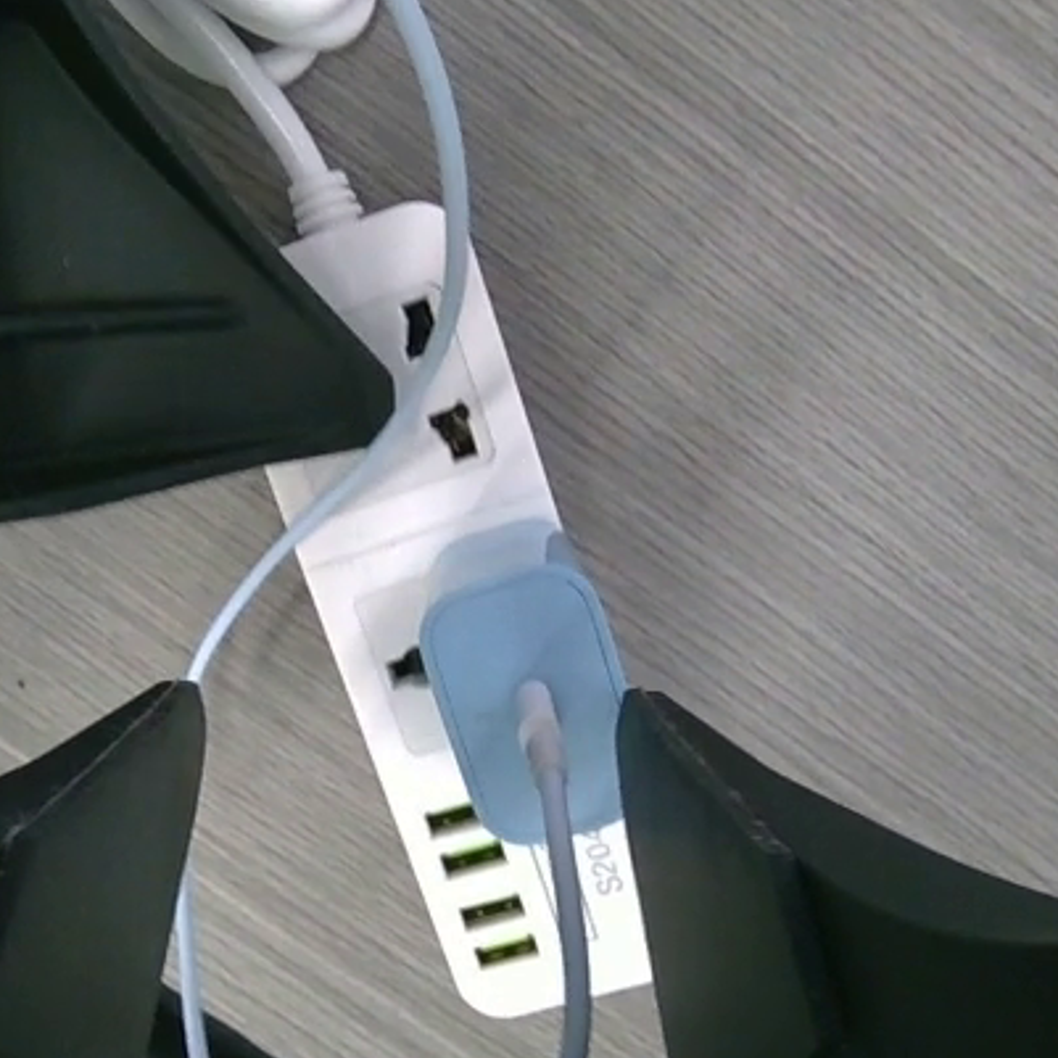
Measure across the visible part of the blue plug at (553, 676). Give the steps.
Actual size ≈ 2.7 cm
Opposite edges: (441, 712), (617, 657)
Apparent size = √((617 - 441)² + (712 - 657)²) = 184 px
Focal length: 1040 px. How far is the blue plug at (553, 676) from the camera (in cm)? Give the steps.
Distance from the camera = focal length · actual size / apparent size = 1040 · 2.7 / 184 = 15.3 cm
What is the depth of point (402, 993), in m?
0.25
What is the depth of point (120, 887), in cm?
11.2
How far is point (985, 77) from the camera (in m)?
0.19
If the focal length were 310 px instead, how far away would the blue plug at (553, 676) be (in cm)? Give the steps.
Distance from the camera = focal length · actual size / apparent size = 310 · 2.7 / 184 = 4.5 cm
